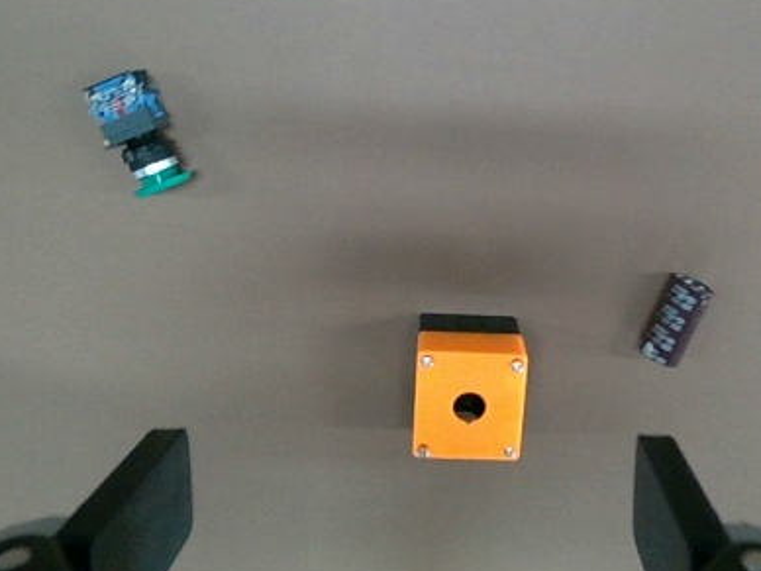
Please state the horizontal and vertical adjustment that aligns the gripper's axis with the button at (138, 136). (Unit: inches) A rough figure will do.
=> 8 inches left / 2 inches up.
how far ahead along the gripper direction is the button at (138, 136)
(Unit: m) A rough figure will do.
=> 0.33 metres.
